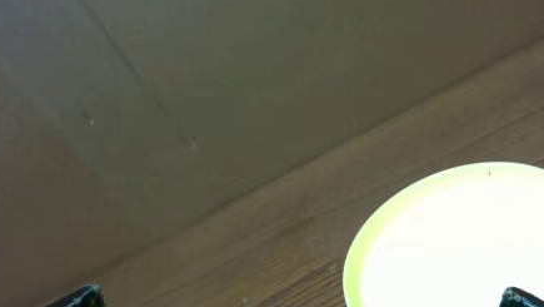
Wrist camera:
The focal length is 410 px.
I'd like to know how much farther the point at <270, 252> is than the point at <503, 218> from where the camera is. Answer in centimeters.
around 16.7 centimetres
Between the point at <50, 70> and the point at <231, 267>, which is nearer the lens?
the point at <231, 267>
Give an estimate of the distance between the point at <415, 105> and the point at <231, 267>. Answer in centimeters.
around 35.0 centimetres
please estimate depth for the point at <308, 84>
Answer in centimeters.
around 58.2 centimetres
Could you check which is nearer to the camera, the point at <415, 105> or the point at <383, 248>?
the point at <383, 248>
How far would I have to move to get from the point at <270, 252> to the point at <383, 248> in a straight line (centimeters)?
around 16.4 centimetres
